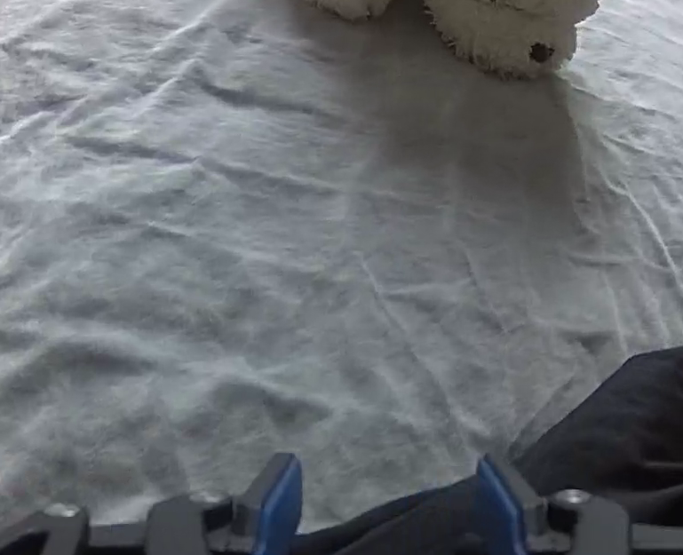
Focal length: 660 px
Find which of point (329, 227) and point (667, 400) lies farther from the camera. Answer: Point (329, 227)
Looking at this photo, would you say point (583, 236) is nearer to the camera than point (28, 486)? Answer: No
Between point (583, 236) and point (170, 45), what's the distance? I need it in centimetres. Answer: About 25.7 centimeters
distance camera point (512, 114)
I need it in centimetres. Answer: About 39.5 centimeters
